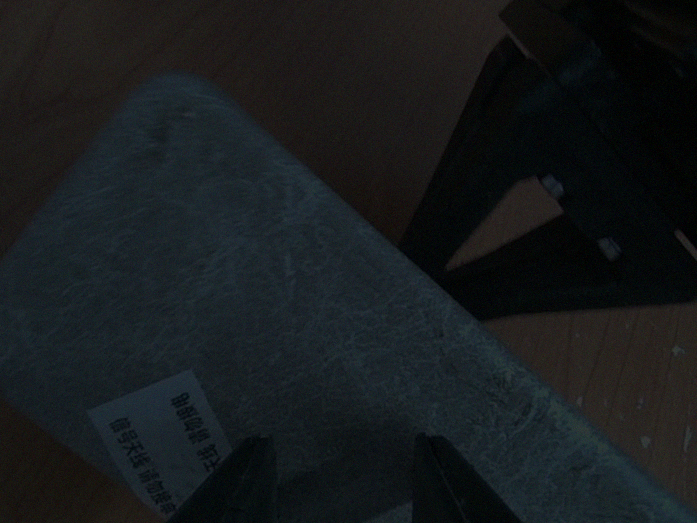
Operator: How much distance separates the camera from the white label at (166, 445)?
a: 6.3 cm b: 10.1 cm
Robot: b
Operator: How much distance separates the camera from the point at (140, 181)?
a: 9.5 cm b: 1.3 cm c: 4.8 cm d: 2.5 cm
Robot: a
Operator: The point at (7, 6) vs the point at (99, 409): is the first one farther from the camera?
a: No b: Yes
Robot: b
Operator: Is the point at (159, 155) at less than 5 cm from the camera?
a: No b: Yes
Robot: a
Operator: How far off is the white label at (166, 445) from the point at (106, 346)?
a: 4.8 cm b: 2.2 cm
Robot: b
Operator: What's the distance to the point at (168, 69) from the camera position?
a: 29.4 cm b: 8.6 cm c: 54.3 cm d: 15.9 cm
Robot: d
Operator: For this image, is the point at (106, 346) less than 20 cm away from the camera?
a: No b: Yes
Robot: b
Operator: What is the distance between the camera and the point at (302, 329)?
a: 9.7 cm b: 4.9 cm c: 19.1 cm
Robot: a
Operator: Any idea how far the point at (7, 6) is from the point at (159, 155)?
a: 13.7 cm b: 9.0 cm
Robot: b
